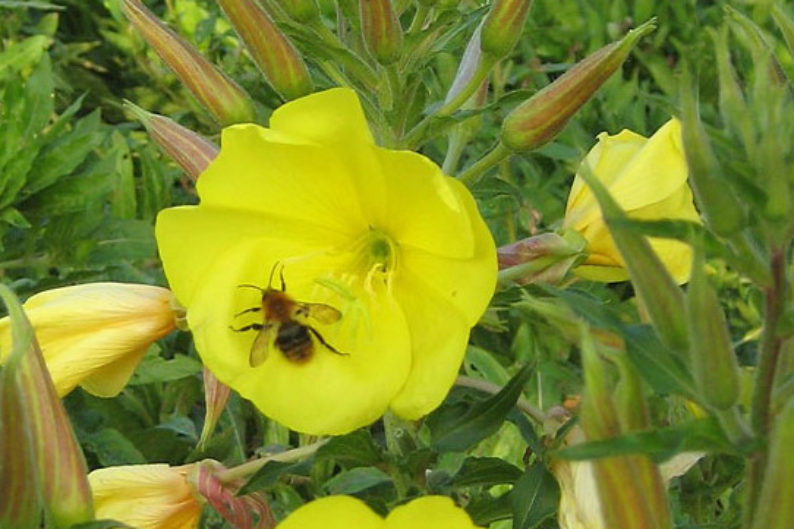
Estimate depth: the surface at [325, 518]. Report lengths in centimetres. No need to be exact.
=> 37
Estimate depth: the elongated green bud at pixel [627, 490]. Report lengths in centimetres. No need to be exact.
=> 36
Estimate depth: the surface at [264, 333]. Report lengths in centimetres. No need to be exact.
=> 43
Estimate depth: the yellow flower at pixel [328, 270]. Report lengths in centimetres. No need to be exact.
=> 44
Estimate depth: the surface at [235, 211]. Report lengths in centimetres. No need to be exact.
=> 43
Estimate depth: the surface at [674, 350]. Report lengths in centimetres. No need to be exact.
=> 36
